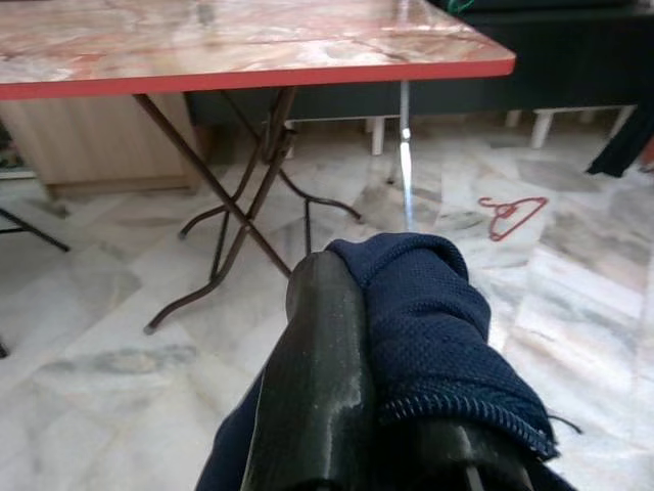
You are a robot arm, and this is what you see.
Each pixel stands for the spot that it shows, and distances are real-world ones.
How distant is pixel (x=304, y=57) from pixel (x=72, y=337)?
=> The distance is about 0.979 m.
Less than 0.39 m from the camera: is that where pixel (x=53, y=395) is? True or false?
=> false
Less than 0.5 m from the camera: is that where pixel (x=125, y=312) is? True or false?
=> false
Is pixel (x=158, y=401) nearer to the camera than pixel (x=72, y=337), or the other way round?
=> Pixel (x=158, y=401) is nearer.
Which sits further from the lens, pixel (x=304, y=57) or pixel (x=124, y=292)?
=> I think pixel (x=124, y=292).
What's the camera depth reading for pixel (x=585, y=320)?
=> Looks like 1.087 m.
